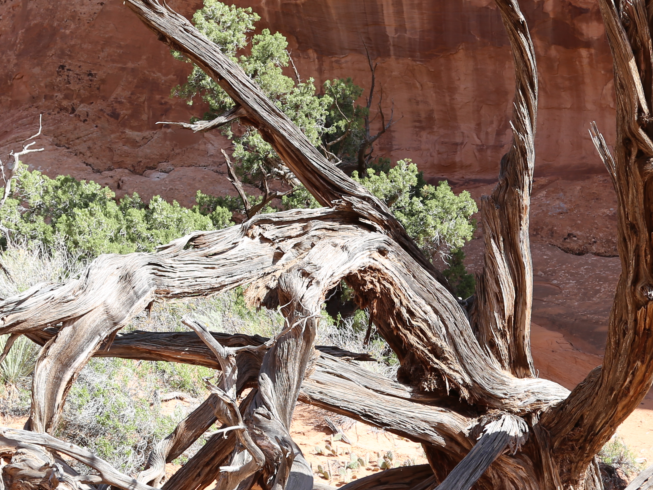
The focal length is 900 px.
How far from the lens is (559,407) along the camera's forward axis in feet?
13.0

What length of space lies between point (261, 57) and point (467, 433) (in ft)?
27.4

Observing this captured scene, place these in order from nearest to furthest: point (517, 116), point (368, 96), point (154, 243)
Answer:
point (517, 116)
point (154, 243)
point (368, 96)

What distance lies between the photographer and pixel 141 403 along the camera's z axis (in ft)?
19.2

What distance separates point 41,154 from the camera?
18233mm

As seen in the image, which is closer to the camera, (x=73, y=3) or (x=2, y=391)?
(x=2, y=391)

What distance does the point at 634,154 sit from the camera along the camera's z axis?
3026 millimetres

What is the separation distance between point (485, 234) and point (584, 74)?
479 inches

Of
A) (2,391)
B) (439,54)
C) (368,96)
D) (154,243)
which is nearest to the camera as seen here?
(2,391)

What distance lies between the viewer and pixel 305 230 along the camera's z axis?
145 inches

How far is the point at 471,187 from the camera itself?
634 inches

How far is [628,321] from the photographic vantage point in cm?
346

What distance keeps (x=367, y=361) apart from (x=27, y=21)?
16.5m

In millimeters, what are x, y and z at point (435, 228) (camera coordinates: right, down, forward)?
(1278, -201, 10630)

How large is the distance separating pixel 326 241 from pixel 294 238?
0.42 feet

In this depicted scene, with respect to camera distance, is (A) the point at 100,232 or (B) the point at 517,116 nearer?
(B) the point at 517,116

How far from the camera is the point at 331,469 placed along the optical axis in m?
6.06

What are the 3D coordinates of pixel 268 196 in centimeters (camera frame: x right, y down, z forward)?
(-63, -53, 959)

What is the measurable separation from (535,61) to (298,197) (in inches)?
268

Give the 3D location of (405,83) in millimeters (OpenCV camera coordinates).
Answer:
(1473, -3031, 16781)

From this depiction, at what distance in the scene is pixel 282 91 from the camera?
1124cm

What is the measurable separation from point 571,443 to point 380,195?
7.14 m

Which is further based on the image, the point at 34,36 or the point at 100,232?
the point at 34,36
